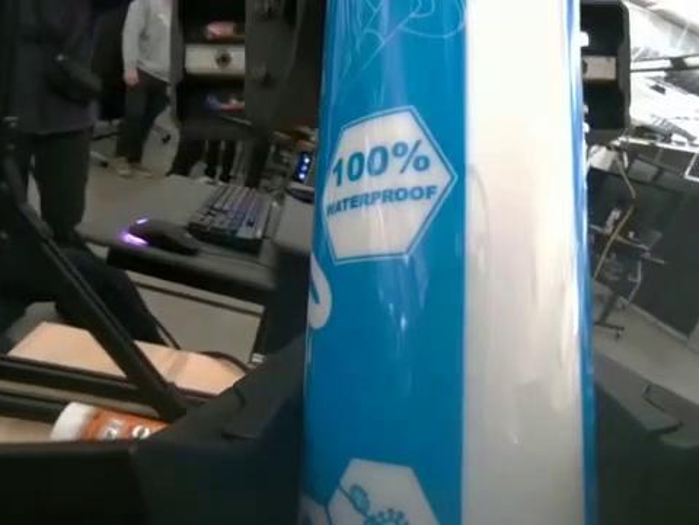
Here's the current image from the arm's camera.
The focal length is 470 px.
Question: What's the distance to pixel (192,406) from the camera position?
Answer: Looks like 0.556 m.

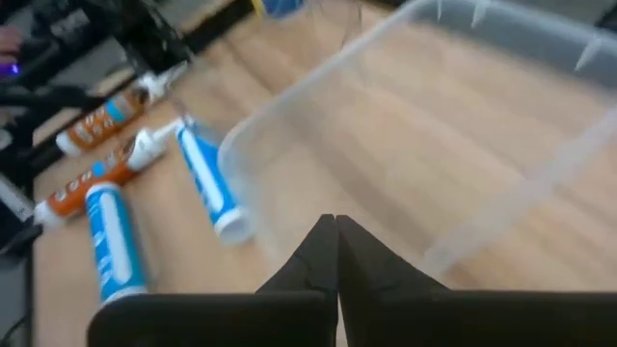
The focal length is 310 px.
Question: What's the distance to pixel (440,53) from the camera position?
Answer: Looks like 0.435 m.

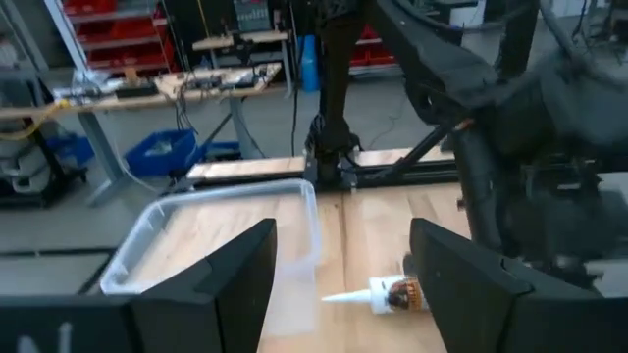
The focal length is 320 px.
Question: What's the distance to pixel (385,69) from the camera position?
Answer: Looks like 4.311 m.

